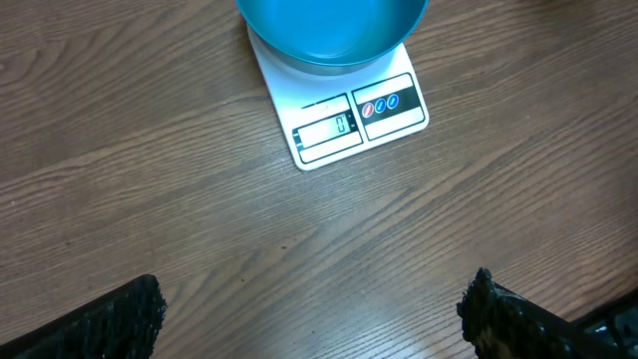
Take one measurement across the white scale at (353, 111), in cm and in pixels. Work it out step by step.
Physical size ≈ 15.1 cm
Edge pixels: (273, 102), (406, 54)
Apparent size = √((406 − 273)² + (102 − 54)²) = 141 px
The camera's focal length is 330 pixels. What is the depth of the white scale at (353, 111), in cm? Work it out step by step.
Distance = focal length × physical size / apparent size = 330 × 15.1 / 141 = 35.3 cm
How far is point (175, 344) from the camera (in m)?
0.321
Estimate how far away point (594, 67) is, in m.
0.386
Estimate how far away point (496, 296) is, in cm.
8.5
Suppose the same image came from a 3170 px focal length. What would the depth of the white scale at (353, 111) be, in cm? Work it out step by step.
Distance = focal length × physical size / apparent size = 3170 × 15.1 / 141 = 339.5 cm
